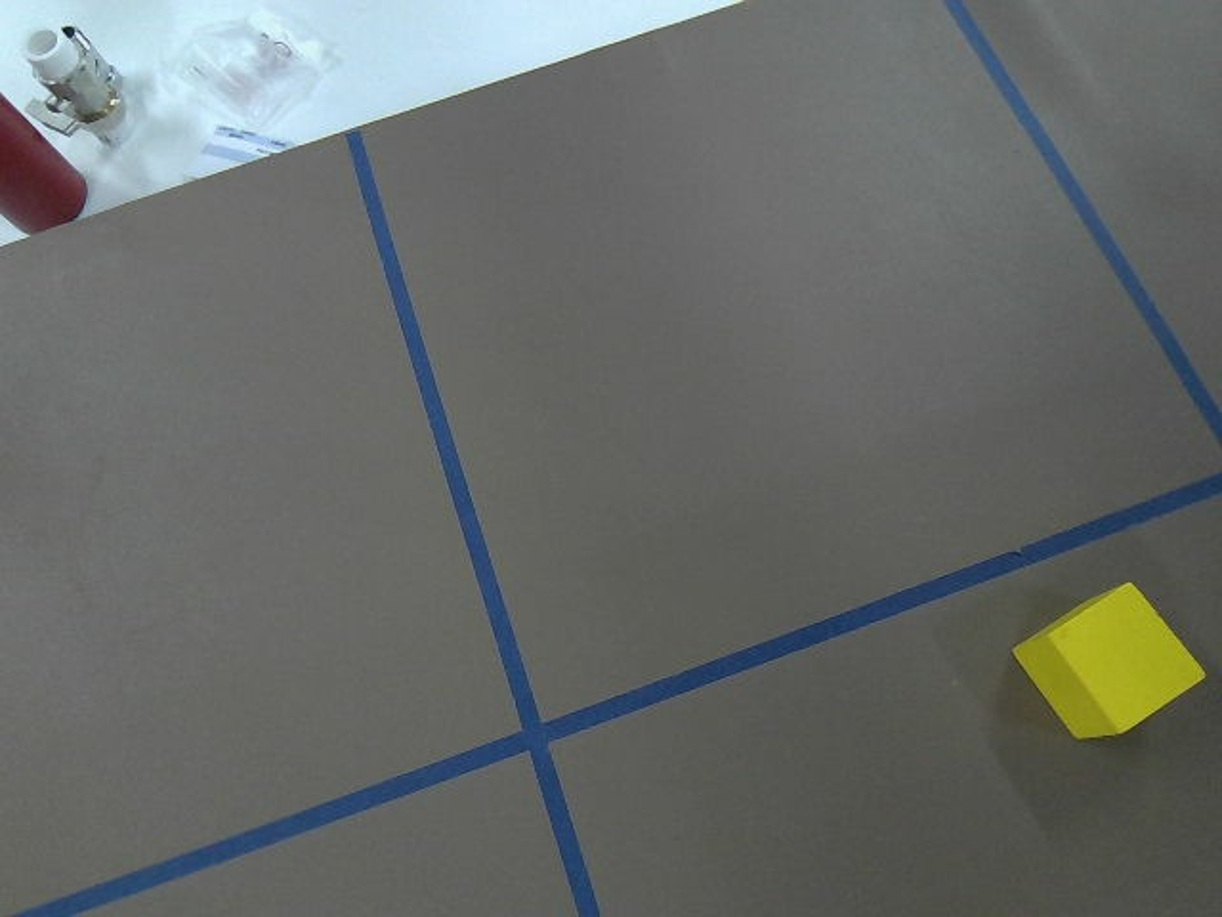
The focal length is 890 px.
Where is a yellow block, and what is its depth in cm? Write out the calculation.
Position in the image: (1108, 660)
Endpoints: (1048, 705), (1166, 623)
Apparent size = sqrt((1166 - 1048)^2 + (705 - 623)^2) = 144 px
Actual size: about 6.6 cm
Depth = focal length * actual size / apparent size = 890 * 6.6 / 144 = 40.8 cm
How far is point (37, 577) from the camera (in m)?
0.493
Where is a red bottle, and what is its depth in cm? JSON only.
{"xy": [39, 155], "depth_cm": 60.9}
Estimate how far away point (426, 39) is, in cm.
68.1
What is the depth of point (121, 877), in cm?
44.0
